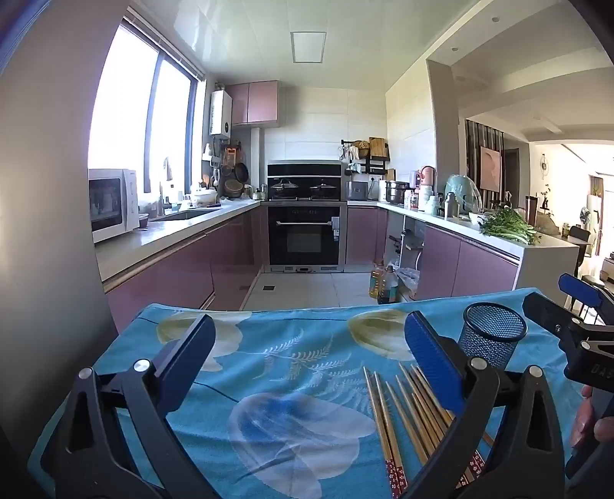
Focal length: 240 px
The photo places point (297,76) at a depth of 7 ft.
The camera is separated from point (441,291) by 4 ft.
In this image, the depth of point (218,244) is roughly 4 ft.
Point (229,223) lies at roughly 5 ft from the camera.
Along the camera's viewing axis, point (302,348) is 1 ft out.
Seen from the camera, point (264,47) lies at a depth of 5 ft.
